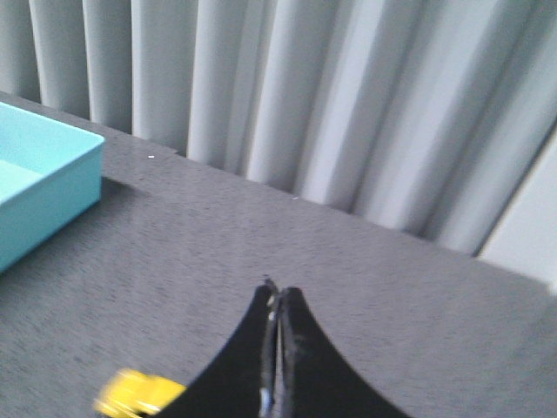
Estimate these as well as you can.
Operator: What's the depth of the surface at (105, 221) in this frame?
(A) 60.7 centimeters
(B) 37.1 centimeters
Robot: (A)
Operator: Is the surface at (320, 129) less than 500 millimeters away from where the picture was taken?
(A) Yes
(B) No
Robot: (B)
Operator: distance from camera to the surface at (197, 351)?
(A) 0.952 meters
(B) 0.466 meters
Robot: (B)
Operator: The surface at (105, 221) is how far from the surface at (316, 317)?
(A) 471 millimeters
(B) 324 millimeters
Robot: (B)
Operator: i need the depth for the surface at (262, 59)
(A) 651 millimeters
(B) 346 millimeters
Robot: (A)
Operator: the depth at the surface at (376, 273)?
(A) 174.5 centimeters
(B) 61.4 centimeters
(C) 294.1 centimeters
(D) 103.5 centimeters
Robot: (B)
